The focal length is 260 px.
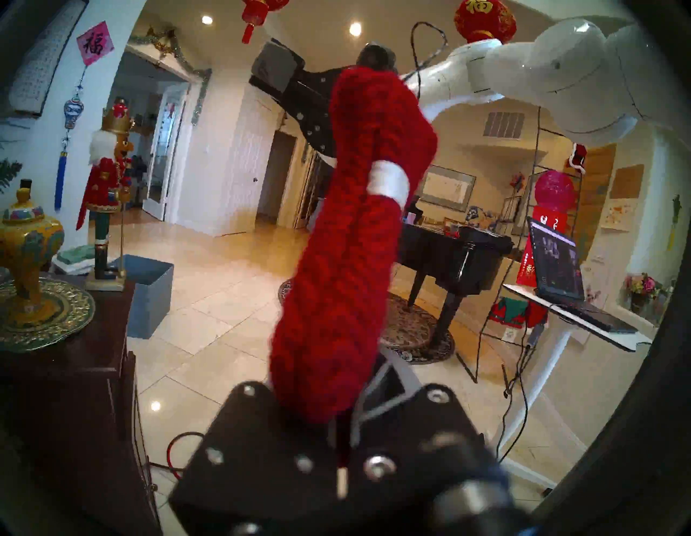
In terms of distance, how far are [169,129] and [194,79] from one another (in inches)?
31.16

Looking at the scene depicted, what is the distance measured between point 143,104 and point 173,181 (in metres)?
1.713

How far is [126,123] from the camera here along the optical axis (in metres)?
0.411

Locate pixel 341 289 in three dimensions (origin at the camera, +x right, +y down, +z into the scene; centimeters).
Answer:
(-0.1, 0.6, 7.5)

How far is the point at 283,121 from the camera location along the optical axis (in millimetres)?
4582

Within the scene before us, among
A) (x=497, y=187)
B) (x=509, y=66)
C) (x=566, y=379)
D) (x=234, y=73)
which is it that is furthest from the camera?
(x=497, y=187)

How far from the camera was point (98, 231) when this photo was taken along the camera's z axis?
17.44 inches

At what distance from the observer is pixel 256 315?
193.0 centimetres

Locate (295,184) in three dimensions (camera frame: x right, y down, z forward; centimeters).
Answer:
(-96.1, -168.5, 512.3)

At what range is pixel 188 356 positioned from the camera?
4.253 ft

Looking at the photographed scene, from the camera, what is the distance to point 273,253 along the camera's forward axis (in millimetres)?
3630

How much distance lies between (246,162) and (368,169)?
13.628 ft

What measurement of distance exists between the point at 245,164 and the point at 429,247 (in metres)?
3.050

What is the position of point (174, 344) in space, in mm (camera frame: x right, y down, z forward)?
(-932, 414, 1341)

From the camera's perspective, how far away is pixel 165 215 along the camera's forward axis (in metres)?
3.434

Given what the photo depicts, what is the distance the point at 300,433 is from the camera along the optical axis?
0.066 m

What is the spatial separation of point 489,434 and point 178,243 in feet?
10.974

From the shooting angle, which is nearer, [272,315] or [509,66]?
[509,66]

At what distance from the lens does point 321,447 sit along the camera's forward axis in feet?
0.207

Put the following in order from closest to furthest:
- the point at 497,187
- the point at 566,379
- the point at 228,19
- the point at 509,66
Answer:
the point at 509,66 → the point at 566,379 → the point at 228,19 → the point at 497,187

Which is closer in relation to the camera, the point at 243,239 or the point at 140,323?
the point at 140,323

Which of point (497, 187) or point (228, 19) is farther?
point (497, 187)

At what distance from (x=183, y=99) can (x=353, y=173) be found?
427.5 cm
